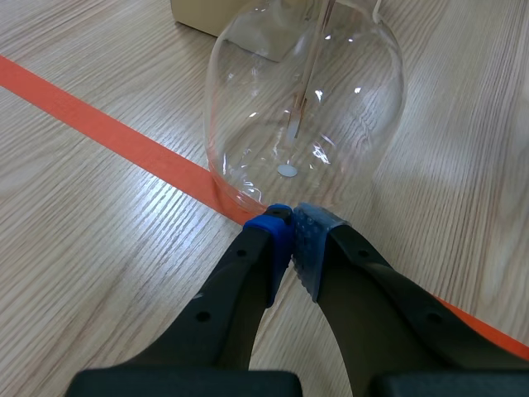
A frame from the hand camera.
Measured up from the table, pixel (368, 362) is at 7 cm.
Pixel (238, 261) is 8 cm above the table.
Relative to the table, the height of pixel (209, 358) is 10 cm.
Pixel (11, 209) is 0 cm above the table.
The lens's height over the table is 16 cm.
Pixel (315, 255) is 6 cm above the table.
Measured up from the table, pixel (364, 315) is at 8 cm.
